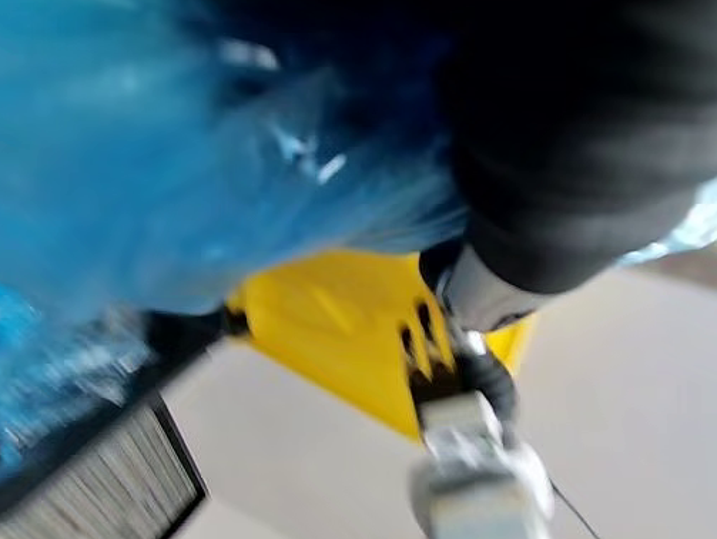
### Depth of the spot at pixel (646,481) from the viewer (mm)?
About 384 millimeters.

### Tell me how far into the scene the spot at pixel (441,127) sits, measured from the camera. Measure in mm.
About 77 millimeters.

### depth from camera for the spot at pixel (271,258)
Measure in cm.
About 9.4 centimeters.

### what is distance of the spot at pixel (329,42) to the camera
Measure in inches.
About 2.9 inches.

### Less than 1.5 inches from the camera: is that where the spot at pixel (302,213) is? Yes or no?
No.

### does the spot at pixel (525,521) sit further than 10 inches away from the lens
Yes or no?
No.

